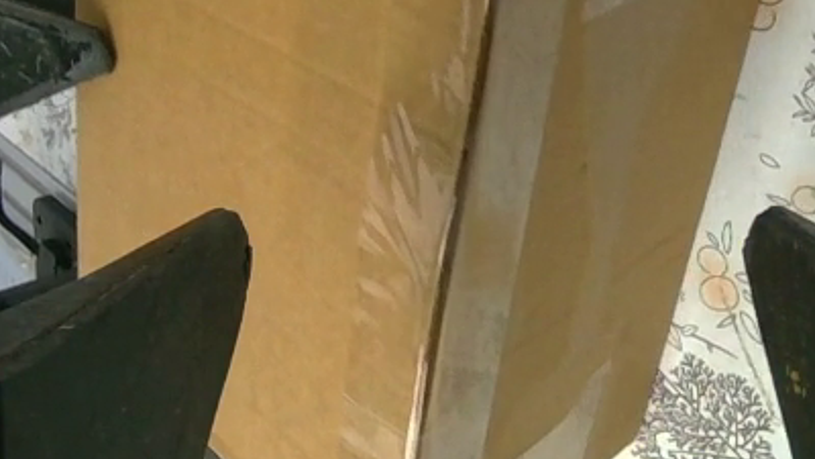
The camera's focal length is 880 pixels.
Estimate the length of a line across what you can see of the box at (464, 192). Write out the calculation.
Physical span ≈ 18.7 cm
Edge pixels: (81, 115), (692, 239)
Span in the image = √((692 − 81)² + (239 − 115)²) = 623 px
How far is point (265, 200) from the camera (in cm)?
21.0
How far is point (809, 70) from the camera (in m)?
0.23
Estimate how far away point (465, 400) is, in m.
0.19
